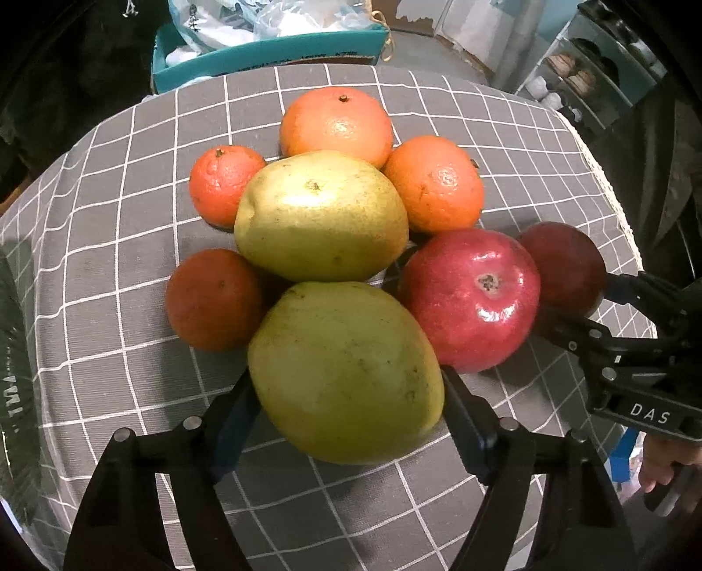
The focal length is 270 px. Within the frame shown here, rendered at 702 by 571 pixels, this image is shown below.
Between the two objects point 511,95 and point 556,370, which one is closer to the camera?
point 556,370

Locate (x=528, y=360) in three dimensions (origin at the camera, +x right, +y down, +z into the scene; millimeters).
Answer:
(124, 45, 153)

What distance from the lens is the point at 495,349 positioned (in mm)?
99

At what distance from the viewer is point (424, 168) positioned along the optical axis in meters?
0.116

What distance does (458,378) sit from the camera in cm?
9.5

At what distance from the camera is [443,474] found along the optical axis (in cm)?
12.0

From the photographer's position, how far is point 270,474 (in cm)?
10.8

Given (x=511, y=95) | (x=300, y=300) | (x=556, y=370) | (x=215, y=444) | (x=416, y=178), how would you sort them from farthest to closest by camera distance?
(x=511, y=95)
(x=556, y=370)
(x=416, y=178)
(x=300, y=300)
(x=215, y=444)

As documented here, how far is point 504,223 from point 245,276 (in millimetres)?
191

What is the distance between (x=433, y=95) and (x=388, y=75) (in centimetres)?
4.5

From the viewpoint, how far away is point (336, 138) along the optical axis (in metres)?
0.114

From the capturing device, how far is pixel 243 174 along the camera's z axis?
108 millimetres

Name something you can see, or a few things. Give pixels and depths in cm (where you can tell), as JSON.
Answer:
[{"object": "large yellow-green pear", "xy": [347, 374], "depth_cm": 7.2}, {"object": "grey white-checked tablecloth", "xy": [110, 308]}]

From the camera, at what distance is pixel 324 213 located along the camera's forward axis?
0.087m

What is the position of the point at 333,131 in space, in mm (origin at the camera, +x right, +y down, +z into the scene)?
(-8, -79, 113)

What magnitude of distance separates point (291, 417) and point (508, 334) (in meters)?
0.088

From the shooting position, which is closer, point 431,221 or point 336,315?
point 336,315

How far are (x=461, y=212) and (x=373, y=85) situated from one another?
0.472 ft
